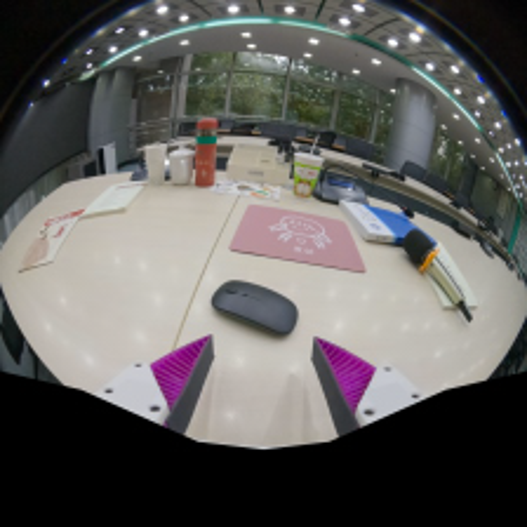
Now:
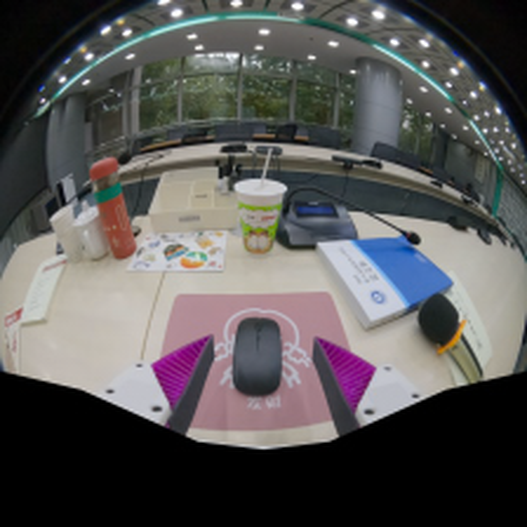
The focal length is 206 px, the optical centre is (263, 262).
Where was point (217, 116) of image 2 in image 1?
[260, 114]
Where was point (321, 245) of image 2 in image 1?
[342, 201]
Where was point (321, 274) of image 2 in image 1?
[340, 214]
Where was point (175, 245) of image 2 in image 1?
[244, 186]
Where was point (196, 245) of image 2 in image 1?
[260, 188]
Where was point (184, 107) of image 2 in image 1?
[231, 100]
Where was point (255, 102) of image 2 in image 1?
[298, 106]
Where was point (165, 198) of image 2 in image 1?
[238, 158]
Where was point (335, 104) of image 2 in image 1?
[374, 120]
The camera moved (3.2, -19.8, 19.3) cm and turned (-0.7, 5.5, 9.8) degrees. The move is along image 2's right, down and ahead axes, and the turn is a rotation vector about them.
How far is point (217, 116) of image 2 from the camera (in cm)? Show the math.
Match in image 1: (260, 114)
Lens distortion: too large to triangulate
Depth ≈ 361.4 cm
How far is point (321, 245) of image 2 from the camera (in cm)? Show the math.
Match in image 1: (342, 201)
Lens distortion: too large to triangulate
Depth ≈ 41.6 cm
